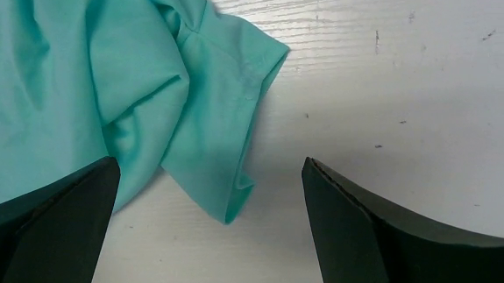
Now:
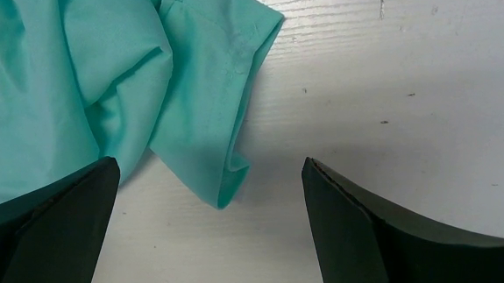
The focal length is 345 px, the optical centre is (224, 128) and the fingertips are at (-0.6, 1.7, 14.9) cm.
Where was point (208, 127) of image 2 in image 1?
[218, 148]
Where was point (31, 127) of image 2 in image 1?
[47, 143]
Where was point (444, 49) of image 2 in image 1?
[432, 82]
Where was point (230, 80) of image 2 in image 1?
[240, 105]
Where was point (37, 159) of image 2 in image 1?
[52, 174]
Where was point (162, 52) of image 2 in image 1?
[180, 79]
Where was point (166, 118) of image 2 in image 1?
[179, 138]
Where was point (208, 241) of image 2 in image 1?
[212, 254]
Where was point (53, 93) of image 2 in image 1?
[74, 114]
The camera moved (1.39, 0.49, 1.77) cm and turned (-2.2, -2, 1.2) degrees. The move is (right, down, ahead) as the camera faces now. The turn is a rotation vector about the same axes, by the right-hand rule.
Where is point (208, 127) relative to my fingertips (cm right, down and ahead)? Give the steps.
In image 1: (218, 148)
Lens distortion: small
With the camera's turn undone = (218, 148) rotated by (2.2, 2, -1.2) degrees = (230, 135)
Disparity in x = 230 - 208 = 22 px
Pixels from centre = 230 - 224 = 6 px
Depth = (focal length × move right - pixels from centre × move ahead) / disparity = (345 × 1.39 - 6 × 1.77) / 22 = (479.55 - 10.62) / 22 = 468.93 / 22 = 21.3 cm
Right of the camera = (x - centre x) × depth / focal length = (208 - 224) × 21.3 / 345 = -1.0 cm
Down from the camera = (y - centre y) × depth / focal length = (127 - 128) × 21.3 / 345 = -0.1 cm
Offset = (right, down, depth) - fingertips = (-1.0, -0.1, 21.3) - (-0.6, 1.7, 14.9) = (-0.4, -1.8, 6.4) cm
Between the fingers? no
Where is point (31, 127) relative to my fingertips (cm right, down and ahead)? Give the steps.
In image 1: (47, 143)
Lens distortion: small
With the camera's turn undone = (47, 143) rotated by (2.2, 2, -1.2) degrees = (62, 133)
Disparity in x = 62 - 31 = 31 px
Pixels from centre = 62 - 224 = -162 px
Depth = (focal length × move right - pixels from centre × move ahead) / disparity = (345 × 1.39 - (-162) × 1.77) / 31 = (479.55 - (-286.74)) / 31 = 766.29 / 31 = 24.7 cm
Right of the camera ≈ -14.0 cm
Down from the camera ≈ -0.1 cm
Offset = (right, down, depth) - fingertips = (-14.0, -0.1, 24.7) - (-0.6, 1.7, 14.9) = (-13.4, -1.8, 9.8) cm
Between the fingers? no
